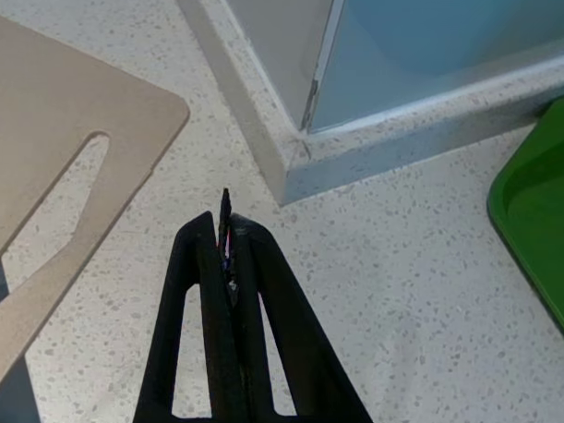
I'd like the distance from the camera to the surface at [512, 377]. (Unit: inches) 13.2in
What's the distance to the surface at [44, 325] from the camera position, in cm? 31.4cm
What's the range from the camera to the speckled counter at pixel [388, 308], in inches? 13.6in
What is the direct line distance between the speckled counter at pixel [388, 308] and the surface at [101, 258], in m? 0.165m
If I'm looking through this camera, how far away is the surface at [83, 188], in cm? 35.1cm
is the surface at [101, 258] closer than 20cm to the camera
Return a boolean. false
